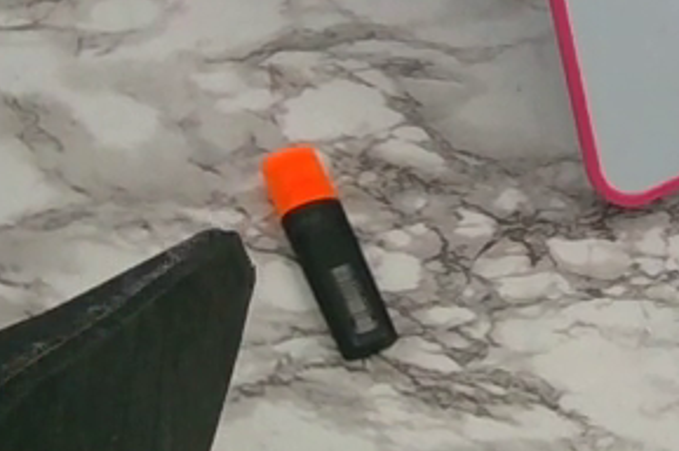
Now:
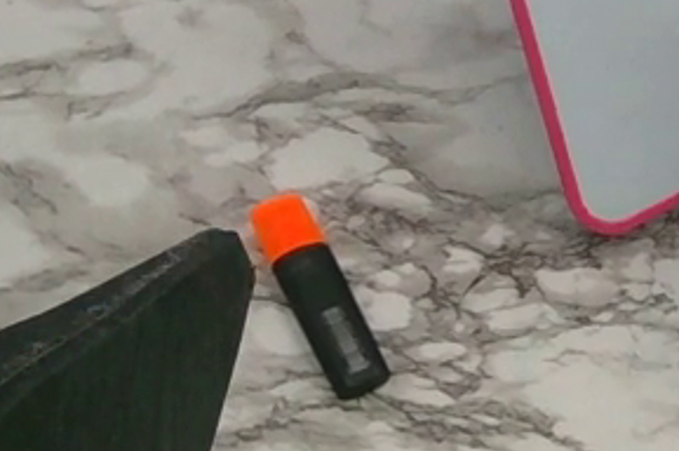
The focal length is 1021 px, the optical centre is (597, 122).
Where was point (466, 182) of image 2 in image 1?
[481, 143]
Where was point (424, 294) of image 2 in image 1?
[434, 256]
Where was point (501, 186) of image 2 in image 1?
[517, 150]
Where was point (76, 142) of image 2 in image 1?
[85, 78]
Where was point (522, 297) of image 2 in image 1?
[534, 265]
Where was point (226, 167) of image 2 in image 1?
[237, 114]
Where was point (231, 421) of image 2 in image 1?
[233, 375]
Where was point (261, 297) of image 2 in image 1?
[269, 250]
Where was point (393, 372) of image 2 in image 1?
[400, 334]
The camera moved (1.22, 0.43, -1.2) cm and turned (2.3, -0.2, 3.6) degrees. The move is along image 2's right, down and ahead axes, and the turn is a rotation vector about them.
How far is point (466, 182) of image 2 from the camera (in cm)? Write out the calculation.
In image 1: (481, 143)
Lens distortion: small
With the camera's turn undone = (481, 143) rotated by (-2.3, 0.2, -3.6) degrees = (487, 191)
Shift in x = 487 - 466 = 21 px
Pixels from centre = 487 - 597 = -110 px
Depth = (focal length × move right - pixels from centre × move ahead) / shift = (1021 × 1.22 - (-110) × (-1.2)) / 21 = (1245.62 - 132) / 21 = 1113.62 / 21 = 53.0 cm
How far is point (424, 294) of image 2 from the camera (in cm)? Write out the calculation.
In image 1: (434, 256)
Lens distortion: small
With the camera's turn undone = (434, 256) rotated by (-2.3, 0.2, -3.6) degrees = (447, 308)
Shift in x = 447 - 424 = 23 px
Pixels from centre = 447 - 597 = -150 px
Depth = (focal length × move right - pixels from centre × move ahead) / shift = (1021 × 1.22 - (-150) × (-1.2)) / 23 = (1245.62 - 180) / 23 = 1065.62 / 23 = 46.3 cm
